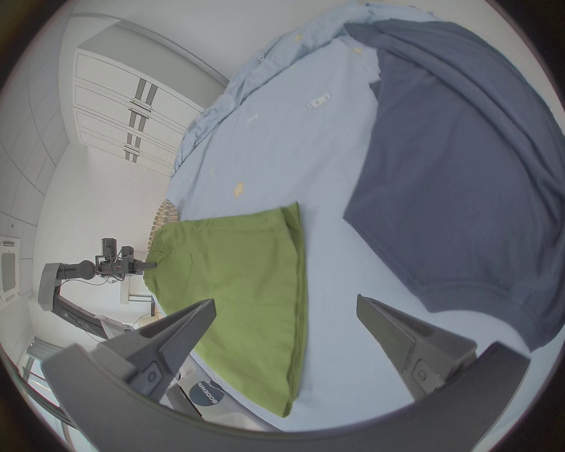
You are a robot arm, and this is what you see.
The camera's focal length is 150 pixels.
Depth check: is the spot at pixel (315, 326) in front of the spot at pixel (395, 295) from the camera's point of view? True or false? False
Can you estimate how far the spot at pixel (288, 279) is from the spot at pixel (350, 262)? Just about 7.7 centimetres.
the depth at the spot at pixel (288, 279)? It's 18.2 centimetres away.
distance camera the spot at pixel (222, 191) Maybe 36.3 centimetres.
Give the depth of the spot at pixel (350, 262) relative to the camera. I'd say 14.6 centimetres.
For this image, determine the depth of the spot at pixel (202, 153). Close to 61.4 centimetres.
Report the depth value at the spot at pixel (271, 304). It's 18.4 centimetres away.
